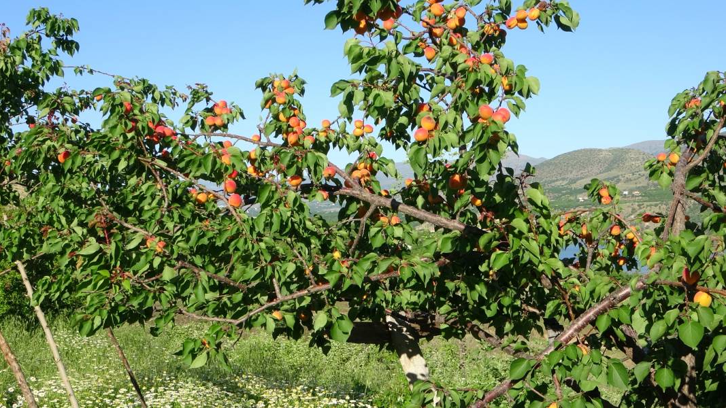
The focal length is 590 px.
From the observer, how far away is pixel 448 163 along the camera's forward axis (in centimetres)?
343

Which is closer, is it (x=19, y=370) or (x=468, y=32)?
(x=468, y=32)

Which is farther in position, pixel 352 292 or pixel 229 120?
pixel 229 120

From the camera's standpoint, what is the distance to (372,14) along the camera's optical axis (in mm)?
2503

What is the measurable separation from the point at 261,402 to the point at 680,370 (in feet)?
18.3

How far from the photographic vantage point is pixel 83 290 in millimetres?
3130

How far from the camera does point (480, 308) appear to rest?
357cm

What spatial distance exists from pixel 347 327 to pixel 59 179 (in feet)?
7.88

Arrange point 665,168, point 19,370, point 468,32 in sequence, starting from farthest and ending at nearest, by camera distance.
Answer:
point 19,370 > point 665,168 > point 468,32

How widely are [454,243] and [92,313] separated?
6.41 ft

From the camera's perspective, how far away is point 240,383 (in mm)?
8235

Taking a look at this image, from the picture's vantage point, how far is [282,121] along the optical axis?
3732 mm

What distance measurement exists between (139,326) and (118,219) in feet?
32.1

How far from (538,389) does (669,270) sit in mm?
987

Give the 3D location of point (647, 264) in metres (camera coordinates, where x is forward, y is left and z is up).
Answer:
(2.80, -1.35, -0.29)

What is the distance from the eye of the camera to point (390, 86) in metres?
2.91

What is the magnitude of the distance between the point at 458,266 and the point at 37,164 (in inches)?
107

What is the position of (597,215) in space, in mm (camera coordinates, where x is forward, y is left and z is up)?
(3489, -1386, -66)

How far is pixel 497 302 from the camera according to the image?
11.1 ft

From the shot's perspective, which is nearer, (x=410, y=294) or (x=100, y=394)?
(x=410, y=294)

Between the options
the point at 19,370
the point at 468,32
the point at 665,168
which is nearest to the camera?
the point at 468,32

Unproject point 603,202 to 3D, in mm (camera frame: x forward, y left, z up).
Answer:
(3878, -1580, 7)

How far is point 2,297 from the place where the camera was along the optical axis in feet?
37.0
